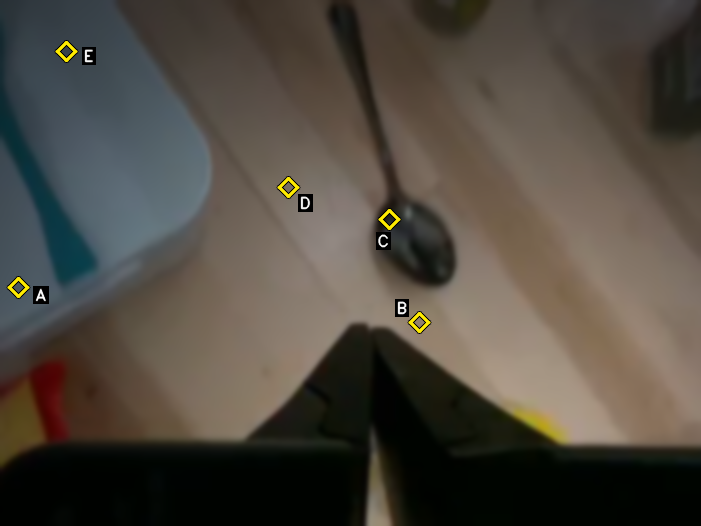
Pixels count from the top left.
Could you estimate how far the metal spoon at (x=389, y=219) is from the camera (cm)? 24.3 cm
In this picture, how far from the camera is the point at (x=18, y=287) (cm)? 20.8 cm
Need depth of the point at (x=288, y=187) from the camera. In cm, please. 24.7 cm
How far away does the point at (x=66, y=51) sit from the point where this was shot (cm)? 23.0 cm
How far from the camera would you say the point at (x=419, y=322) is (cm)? 25.1 cm
